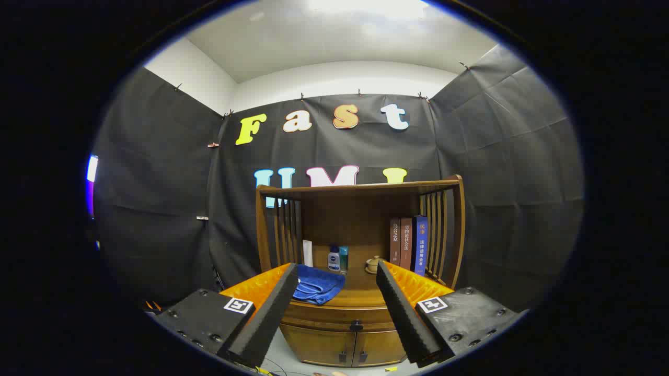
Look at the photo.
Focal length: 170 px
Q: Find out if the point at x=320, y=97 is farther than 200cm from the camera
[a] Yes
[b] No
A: b
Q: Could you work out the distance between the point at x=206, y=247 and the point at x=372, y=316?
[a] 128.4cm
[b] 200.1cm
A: a
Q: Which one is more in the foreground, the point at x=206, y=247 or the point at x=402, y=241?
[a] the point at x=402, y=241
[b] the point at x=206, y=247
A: a
